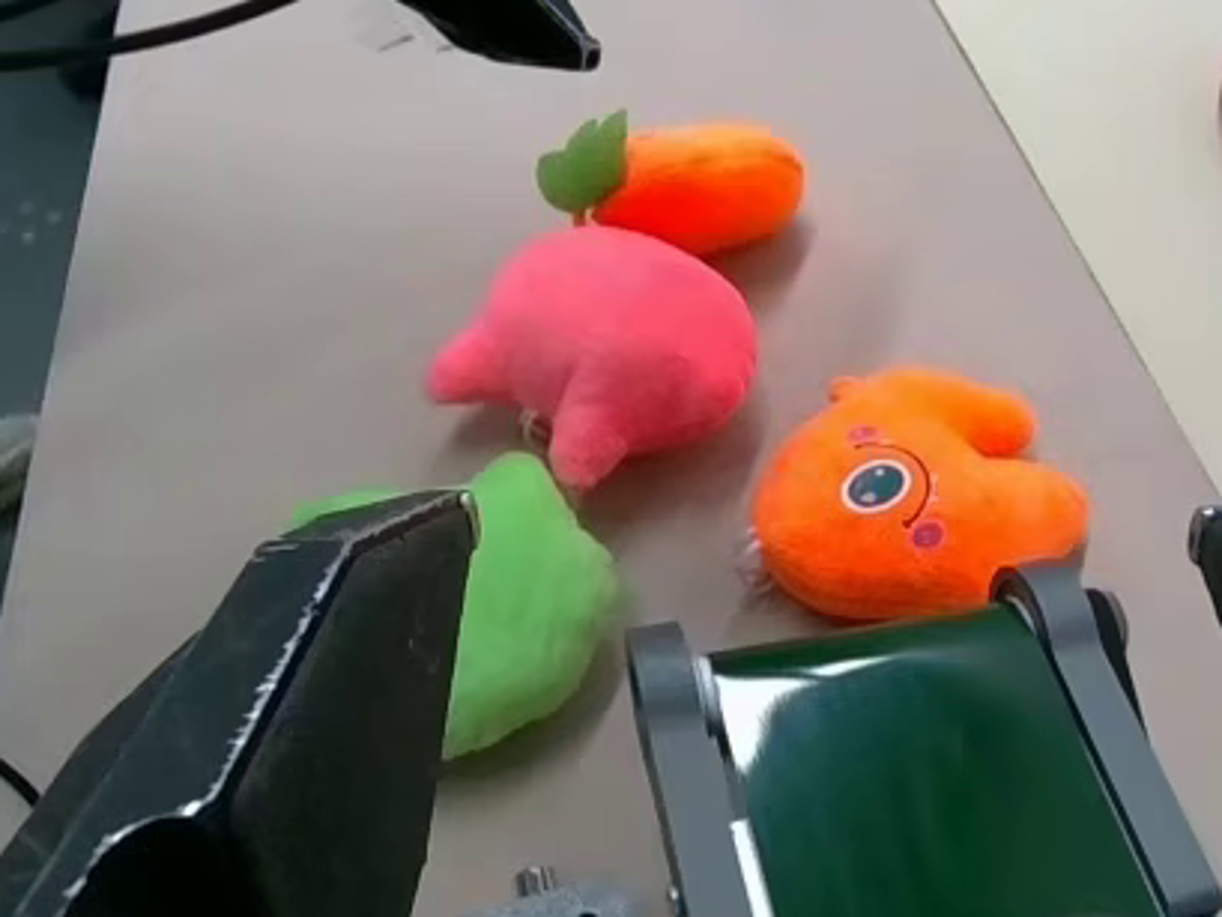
The direction the orange plush located at (894, 503) must move sideways to be horizontally centred in the image is left.
The orange plush located at (894, 503) lies, in relation to the toy, on the right side of it in the image.
If the pink plush located at (608, 336) were picked up and set down at the orange plush located at (894, 503), it would have traveled across the image to the right.
Vertical direction in the photo, the orange plush located at (894, 503) to the pink plush located at (608, 336): up.
